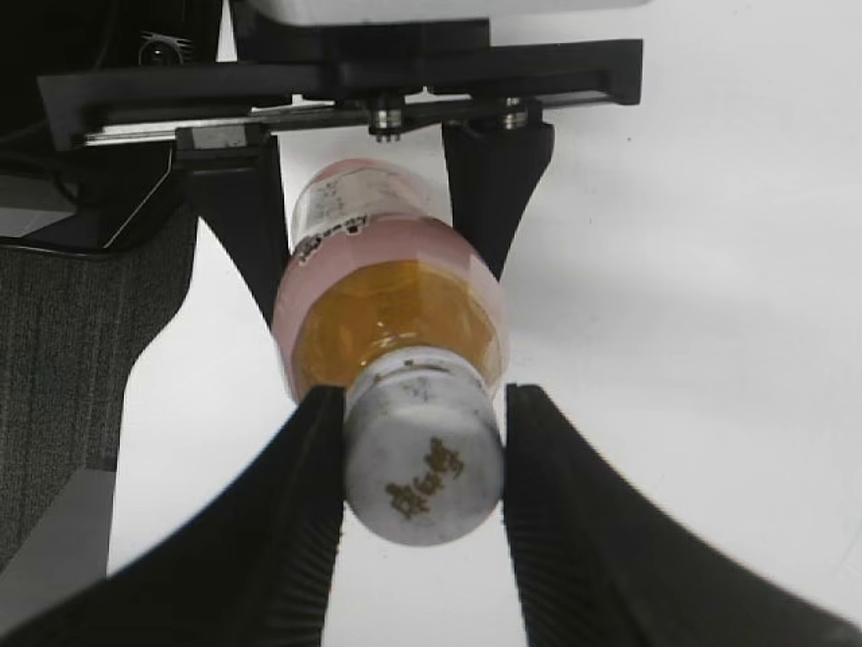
fingertips to the bottle under 3 inches? True or false?
True
How much do I need to move up or down, in my own frame, to center the gripper on the white cap, in inches? Digits only. Use signs: + is down.
-0.2
